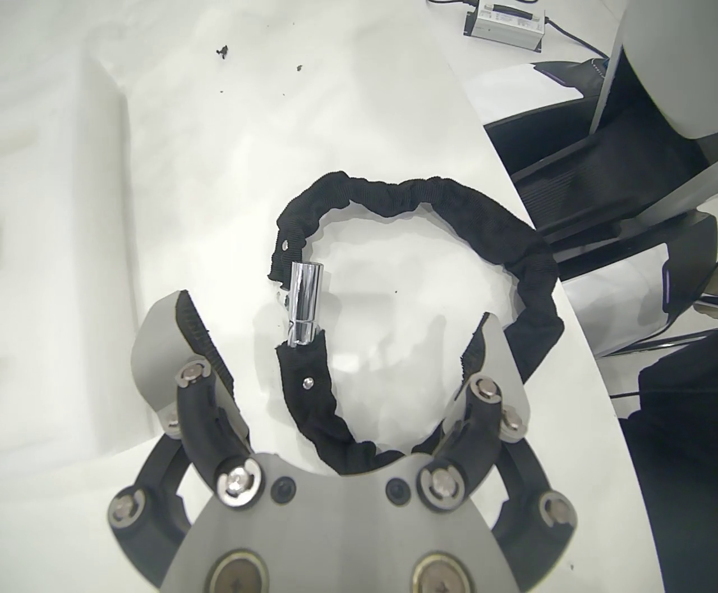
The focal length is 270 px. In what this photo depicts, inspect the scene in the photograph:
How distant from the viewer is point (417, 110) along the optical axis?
8.47 inches

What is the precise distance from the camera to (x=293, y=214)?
0.17 m

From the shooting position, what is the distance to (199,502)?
0.16 m

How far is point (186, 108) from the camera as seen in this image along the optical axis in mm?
221

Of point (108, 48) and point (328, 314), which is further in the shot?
point (108, 48)

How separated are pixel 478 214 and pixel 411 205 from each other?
1.77 inches

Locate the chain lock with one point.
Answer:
(302,302)

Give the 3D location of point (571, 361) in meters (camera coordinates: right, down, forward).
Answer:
(0.156, 0.040, 0.176)

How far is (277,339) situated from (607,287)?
0.51 metres

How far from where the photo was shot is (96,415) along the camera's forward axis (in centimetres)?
13.9

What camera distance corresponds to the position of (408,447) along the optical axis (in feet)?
0.55

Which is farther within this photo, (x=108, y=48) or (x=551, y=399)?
(x=108, y=48)

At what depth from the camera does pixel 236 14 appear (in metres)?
0.24

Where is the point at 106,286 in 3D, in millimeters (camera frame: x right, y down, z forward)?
(-152, -10, 166)

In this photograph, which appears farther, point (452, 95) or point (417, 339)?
point (452, 95)

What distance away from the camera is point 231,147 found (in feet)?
0.70

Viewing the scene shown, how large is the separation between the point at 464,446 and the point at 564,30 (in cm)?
163.0

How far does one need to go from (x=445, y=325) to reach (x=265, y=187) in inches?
6.64
